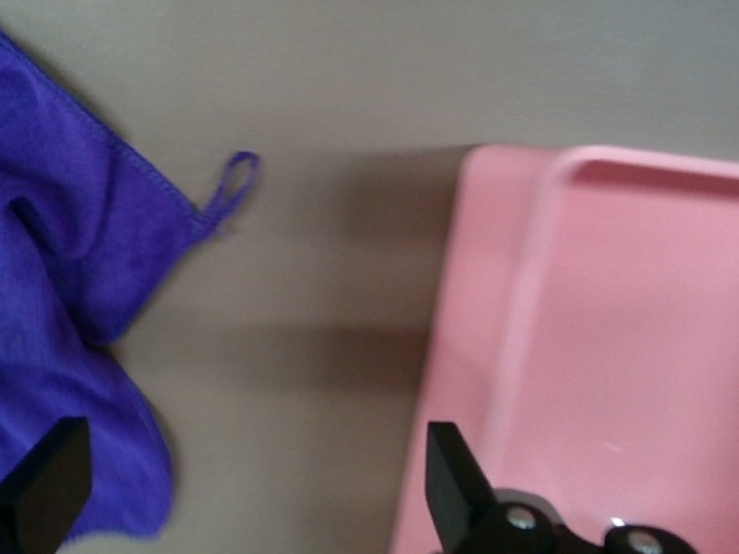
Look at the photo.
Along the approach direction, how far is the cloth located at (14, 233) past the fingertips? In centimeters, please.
Around 7.6 centimeters to go.
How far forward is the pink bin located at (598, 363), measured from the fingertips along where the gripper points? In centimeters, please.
Approximately 12.9 centimeters.
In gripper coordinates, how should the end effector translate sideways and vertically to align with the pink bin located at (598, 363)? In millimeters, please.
Go 167 millimeters to the right and 28 millimeters down.
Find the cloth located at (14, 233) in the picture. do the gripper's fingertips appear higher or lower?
The gripper's fingertips are lower in the picture.
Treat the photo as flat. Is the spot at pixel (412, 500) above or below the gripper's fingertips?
The spot at pixel (412, 500) appears below the gripper's fingertips in the photo.
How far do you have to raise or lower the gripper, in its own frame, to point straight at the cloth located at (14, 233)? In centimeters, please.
The gripper's vertical error to the cloth located at (14, 233), expressed in its own frame, is 4.8 centimeters up.
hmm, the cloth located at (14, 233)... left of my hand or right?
Left, judging by the image.
